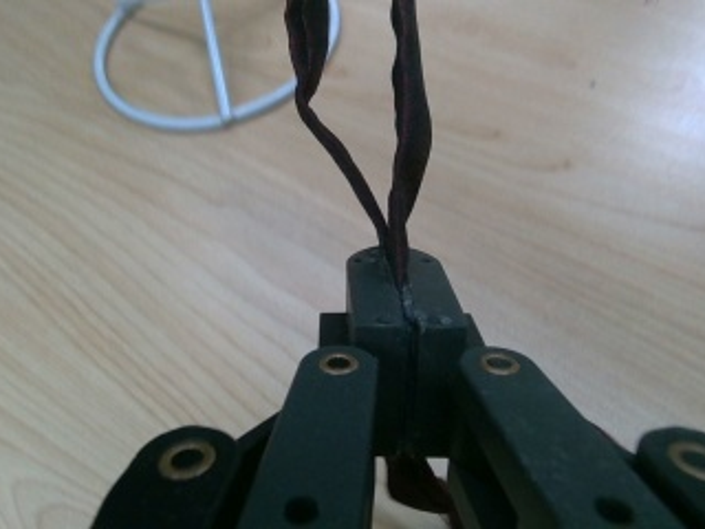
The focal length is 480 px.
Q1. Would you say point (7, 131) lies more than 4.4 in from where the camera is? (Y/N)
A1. Y.

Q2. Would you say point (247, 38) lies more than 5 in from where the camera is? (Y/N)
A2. Y.

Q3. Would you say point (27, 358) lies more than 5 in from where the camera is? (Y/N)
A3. Y.

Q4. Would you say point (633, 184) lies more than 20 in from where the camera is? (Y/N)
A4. N.

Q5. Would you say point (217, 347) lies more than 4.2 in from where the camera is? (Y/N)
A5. Y.

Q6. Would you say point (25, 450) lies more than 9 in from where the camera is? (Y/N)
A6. N.

